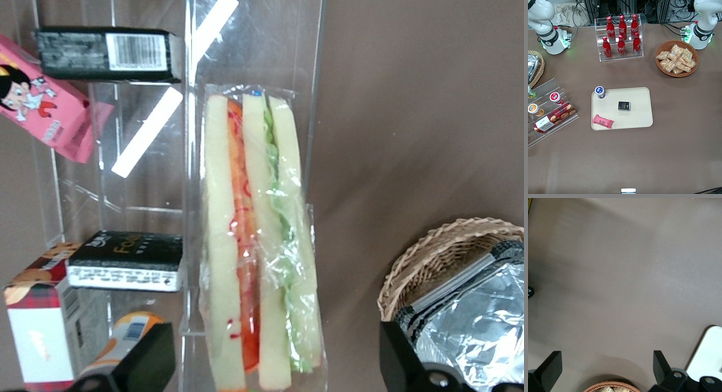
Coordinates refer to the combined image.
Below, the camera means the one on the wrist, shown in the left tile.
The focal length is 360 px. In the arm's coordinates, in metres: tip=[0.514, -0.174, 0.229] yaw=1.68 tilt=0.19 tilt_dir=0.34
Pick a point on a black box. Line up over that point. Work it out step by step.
Black box: pixel (107, 55)
Where the gripper would land: (279, 325)
Gap right in the picture ≈ -0.096 m
Gap up in the picture ≈ 0.118 m
Picture right, in the arm's axes = (cos(yaw), sin(yaw)) = (cos(1.68), sin(1.68)) = (-0.109, 0.994)
Picture up, in the arm's axes = (-sin(yaw), cos(yaw)) = (-0.994, -0.109)
Move = gap right × picture right + gap up × picture up = -0.096 × (-0.109, 0.994) + 0.118 × (-0.994, -0.109) = (-0.107, -0.108) m
New position = tip + move = (0.514, -0.174) + (-0.107, -0.108) = (0.407, -0.282) m
Length of the move = √((-0.107)² + (-0.108)²) = 0.152 m
Lined up already (within 0.02 m)? 0.152 ≥ 0.02, so no
